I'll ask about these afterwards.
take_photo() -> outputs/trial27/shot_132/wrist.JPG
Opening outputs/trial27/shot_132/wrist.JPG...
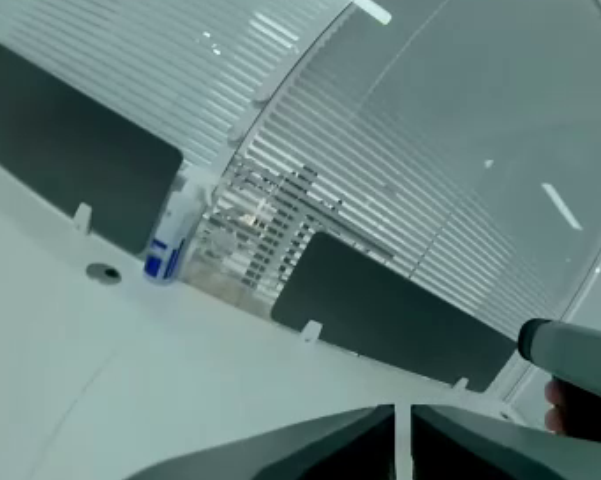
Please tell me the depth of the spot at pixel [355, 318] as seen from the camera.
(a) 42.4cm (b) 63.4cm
b

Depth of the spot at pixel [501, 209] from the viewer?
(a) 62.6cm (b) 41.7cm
a

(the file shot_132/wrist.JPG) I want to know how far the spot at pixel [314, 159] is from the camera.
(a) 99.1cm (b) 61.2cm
b

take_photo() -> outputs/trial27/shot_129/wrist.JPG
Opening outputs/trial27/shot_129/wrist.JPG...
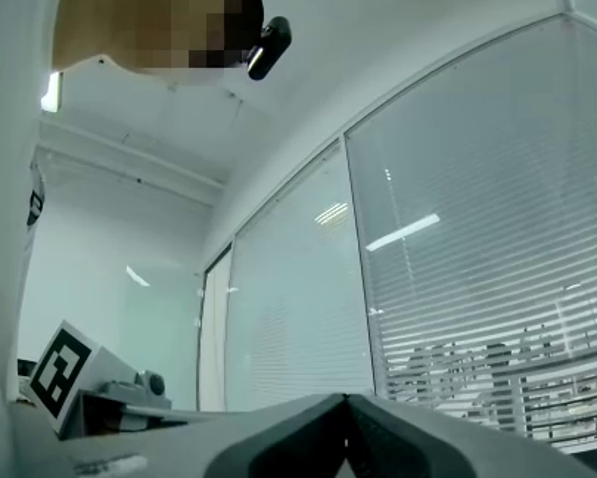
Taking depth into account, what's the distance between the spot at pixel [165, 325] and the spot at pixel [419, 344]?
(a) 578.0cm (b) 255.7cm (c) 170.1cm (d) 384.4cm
b

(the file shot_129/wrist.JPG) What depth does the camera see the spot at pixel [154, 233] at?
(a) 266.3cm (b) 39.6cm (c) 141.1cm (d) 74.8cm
a

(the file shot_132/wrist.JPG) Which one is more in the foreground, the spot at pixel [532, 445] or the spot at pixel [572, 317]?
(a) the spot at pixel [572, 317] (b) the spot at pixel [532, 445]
b

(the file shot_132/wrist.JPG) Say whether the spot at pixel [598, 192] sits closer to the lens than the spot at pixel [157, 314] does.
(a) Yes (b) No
b

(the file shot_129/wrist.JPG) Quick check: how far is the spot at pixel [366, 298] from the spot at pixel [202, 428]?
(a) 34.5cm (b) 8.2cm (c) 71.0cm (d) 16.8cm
c

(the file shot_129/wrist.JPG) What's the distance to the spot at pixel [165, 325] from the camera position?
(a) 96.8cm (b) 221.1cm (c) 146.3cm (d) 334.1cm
b

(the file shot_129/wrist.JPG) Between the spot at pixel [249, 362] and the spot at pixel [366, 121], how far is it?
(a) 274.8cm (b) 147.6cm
b

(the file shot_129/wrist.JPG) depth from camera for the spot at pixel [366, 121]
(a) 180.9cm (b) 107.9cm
b

